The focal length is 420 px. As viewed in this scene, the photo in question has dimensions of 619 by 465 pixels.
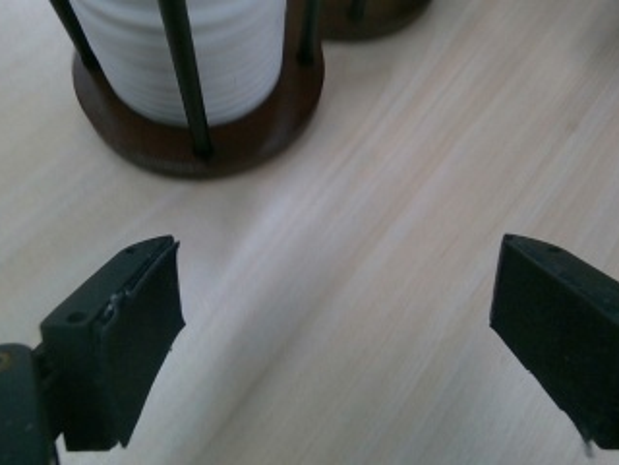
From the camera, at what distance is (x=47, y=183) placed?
0.540ft

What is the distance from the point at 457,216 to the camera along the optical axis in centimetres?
18.1

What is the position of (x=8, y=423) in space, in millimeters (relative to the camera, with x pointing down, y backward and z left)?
(23, -48, 36)

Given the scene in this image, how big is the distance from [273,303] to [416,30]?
6.14 inches

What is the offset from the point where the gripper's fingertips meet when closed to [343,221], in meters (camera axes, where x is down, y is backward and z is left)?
(-0.012, -0.060, -0.008)

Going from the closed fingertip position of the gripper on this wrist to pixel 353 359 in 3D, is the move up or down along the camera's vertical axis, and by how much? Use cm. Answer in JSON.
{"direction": "down", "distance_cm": 3.9}

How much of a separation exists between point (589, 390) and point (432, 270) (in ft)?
0.332

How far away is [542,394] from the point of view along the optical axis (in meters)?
0.159

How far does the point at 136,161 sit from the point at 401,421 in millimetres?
144

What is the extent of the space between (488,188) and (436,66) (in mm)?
67

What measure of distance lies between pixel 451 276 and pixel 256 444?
0.321 ft

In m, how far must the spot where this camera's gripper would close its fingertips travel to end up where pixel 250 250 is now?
0.059

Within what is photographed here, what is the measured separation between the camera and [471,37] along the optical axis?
0.709 feet

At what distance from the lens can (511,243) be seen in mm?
91

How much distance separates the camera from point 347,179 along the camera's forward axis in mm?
181

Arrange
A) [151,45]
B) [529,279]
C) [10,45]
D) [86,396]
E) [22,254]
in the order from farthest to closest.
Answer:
[10,45]
[22,254]
[151,45]
[529,279]
[86,396]

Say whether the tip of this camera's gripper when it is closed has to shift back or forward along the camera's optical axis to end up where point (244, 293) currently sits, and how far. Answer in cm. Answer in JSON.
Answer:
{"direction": "forward", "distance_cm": 4.6}

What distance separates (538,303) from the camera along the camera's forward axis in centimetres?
8.2

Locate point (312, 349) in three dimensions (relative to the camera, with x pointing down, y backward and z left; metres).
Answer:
(0.043, -0.155, -0.001)

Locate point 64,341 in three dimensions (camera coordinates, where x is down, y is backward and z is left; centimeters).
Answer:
(1.7, -6.2, 3.7)

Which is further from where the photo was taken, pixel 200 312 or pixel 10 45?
pixel 10 45

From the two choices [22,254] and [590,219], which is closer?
[22,254]

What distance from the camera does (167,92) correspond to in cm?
15.0

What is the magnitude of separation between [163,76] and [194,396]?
0.111 meters

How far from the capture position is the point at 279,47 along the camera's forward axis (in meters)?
0.171

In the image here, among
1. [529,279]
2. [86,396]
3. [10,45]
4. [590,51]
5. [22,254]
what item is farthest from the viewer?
[590,51]

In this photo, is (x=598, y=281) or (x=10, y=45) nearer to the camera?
(x=598, y=281)
